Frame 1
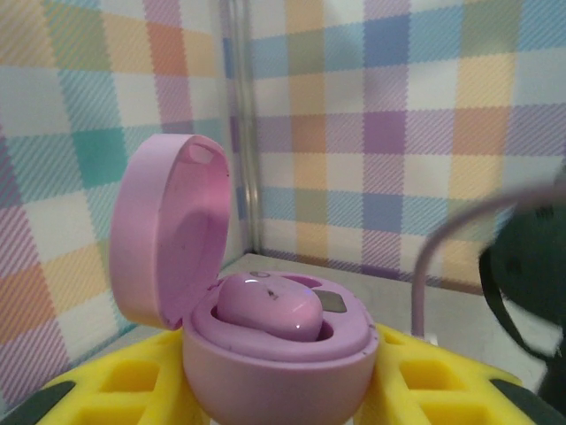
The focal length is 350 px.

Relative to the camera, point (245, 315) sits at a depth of 61 mm.
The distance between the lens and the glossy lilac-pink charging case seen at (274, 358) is 53 mm.
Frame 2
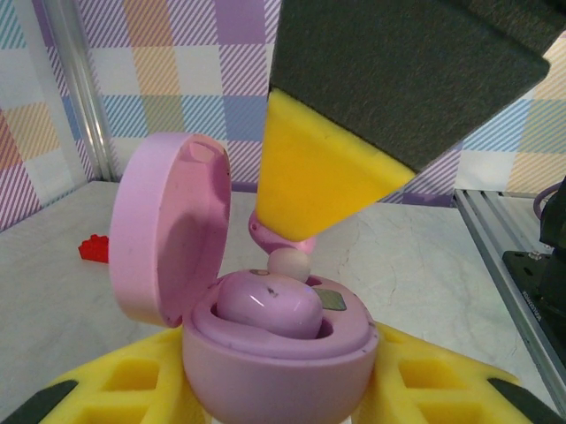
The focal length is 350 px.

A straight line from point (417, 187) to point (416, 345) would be 639 mm long.
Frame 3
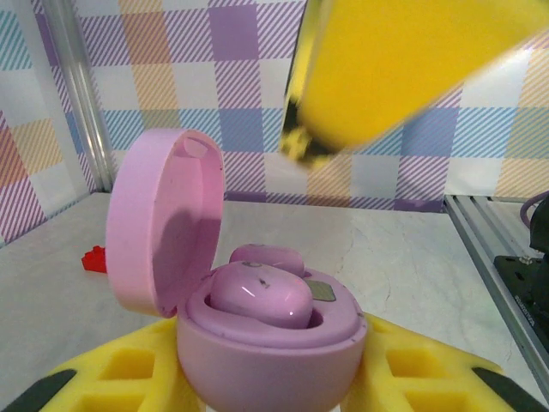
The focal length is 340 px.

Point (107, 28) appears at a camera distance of 647 mm.
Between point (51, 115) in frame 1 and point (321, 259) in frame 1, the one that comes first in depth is point (51, 115) in frame 1.
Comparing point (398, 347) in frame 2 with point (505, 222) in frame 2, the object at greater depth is point (505, 222) in frame 2.
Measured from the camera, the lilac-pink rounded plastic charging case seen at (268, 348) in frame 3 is 52 mm away.
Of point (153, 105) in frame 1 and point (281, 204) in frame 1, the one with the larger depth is point (281, 204) in frame 1.
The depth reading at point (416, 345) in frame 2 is 69 mm.
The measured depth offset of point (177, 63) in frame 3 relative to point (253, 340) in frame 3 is 597 mm.
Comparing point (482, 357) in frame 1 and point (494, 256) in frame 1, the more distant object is point (482, 357) in frame 1.
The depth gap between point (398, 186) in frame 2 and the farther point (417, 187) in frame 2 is 589 mm.
